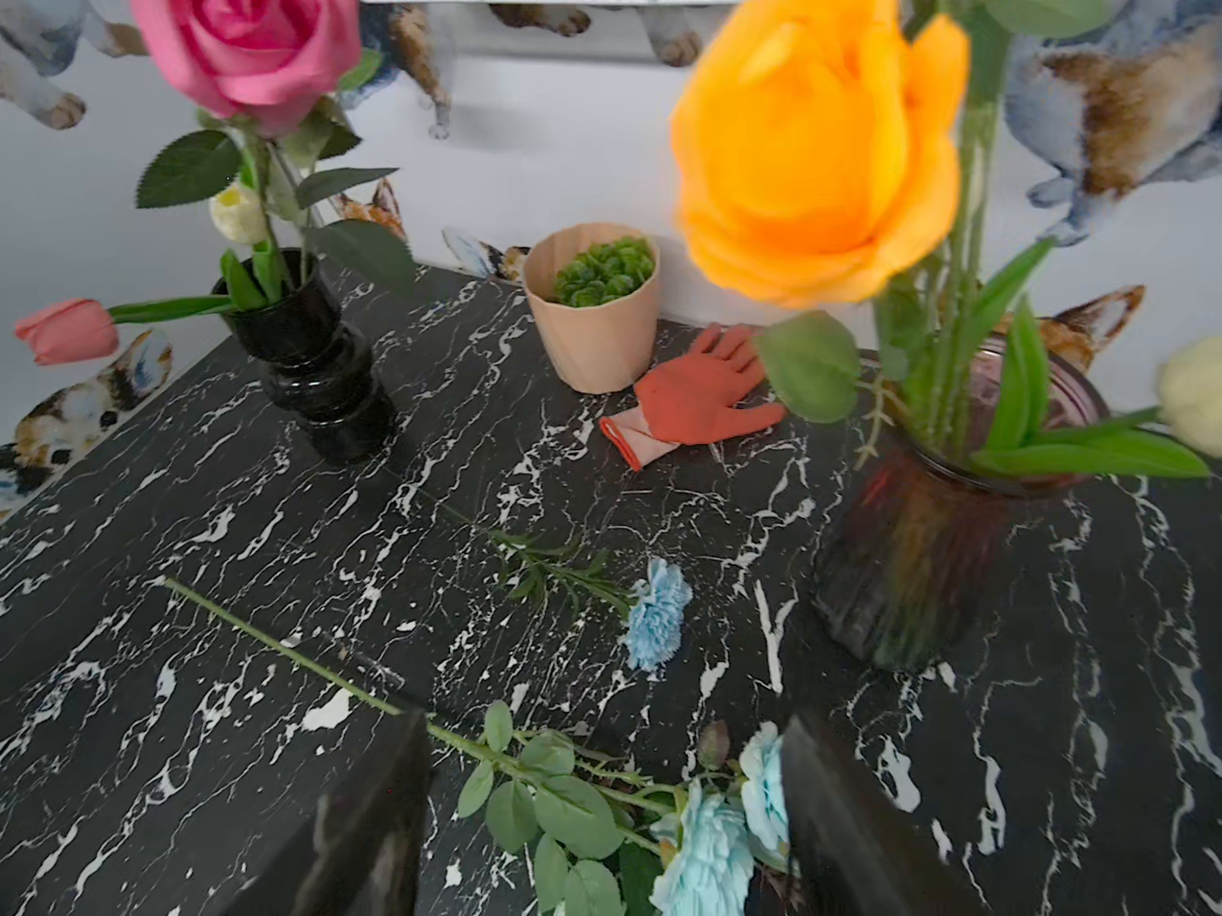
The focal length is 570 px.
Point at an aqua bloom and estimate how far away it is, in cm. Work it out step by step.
Position in the image: (705, 882)
Edges: (679, 847), (752, 874)
Span in pixels = sqrt((752 - 679)^2 + (874 - 847)^2) = 78 px
Physical span: about 4.0 cm
Depth = focal length * physical span / span in pixels = 570 * 4.0 / 78 = 29.2 cm
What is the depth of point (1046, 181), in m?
0.45
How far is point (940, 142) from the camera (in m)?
0.13
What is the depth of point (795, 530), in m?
0.48
